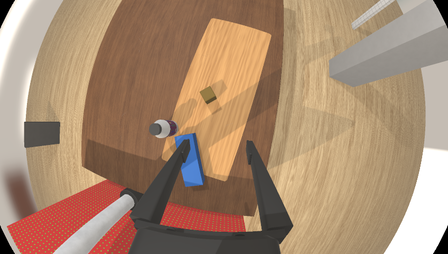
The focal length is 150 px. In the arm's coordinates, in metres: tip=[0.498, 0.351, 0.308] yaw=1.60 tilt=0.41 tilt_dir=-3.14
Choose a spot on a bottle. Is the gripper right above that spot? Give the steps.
Bottle: at (164, 128)
Where the gripper would land: (223, 131)
Gap right in the picture ~ -0.148 m
Gap up in the picture ~ 0.009 m
Picture right, in the arm's axes = (cos(yaw), sin(yaw)) = (cos(1.60), sin(1.60)) = (-0.029, 1.000)
Picture up, in the arm's axes = (-sin(yaw), cos(yaw)) = (-1.000, -0.029)
Move = gap right * picture right + gap up * picture up = -0.148 * (-0.029, 1.000) + 0.009 * (-1.000, -0.029) = (-0.005, -0.148) m
Target = tip + move = (0.498, 0.351) + (-0.005, -0.148) = (0.493, 0.203) m
Length of the move = sqrt((-0.005)**2 + (-0.148)**2) = 0.148 m
Lined up (within 0.02 m)? 0.148 >= 0.02, so no
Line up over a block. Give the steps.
Block: at (208, 94)
Where the gripper would land: (223, 131)
Gap right in the picture ~ -0.041 m
Gap up in the picture ~ 0.102 m
Picture right, in the arm's axes = (cos(yaw), sin(yaw)) = (cos(1.60), sin(1.60)) = (-0.029, 1.000)
Picture up, in the arm's axes = (-sin(yaw), cos(yaw)) = (-1.000, -0.029)
Move = gap right * picture right + gap up * picture up = -0.041 * (-0.029, 1.000) + 0.102 * (-1.000, -0.029) = (-0.101, -0.044) m
Target = tip + move = (0.498, 0.351) + (-0.101, -0.044) = (0.397, 0.307) m
Length of the move = sqrt((-0.101)**2 + (-0.044)**2) = 0.110 m
Already lined up (within 0.02 m)? 0.110 >= 0.02, so no
